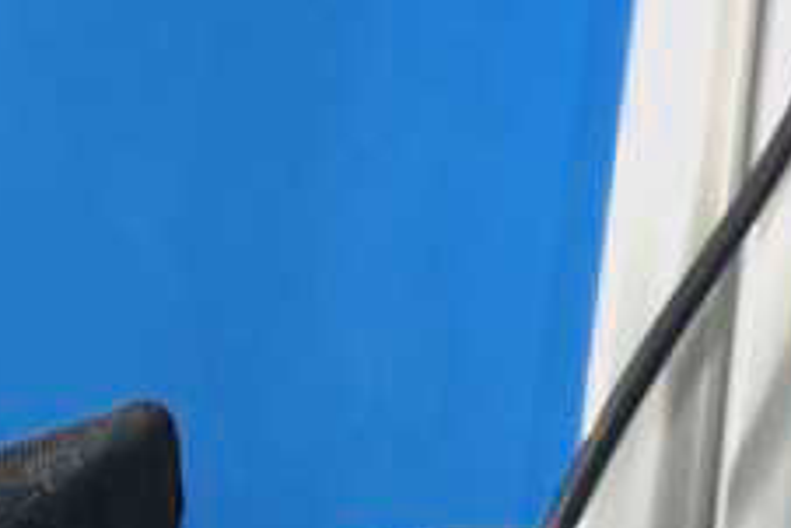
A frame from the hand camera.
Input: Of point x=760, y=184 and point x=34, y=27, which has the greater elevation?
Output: point x=760, y=184
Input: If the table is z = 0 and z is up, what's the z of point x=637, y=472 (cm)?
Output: 2.8 cm
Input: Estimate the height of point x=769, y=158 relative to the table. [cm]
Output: 2.9 cm
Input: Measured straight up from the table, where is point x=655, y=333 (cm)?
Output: 3.1 cm
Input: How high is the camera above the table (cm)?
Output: 28.2 cm
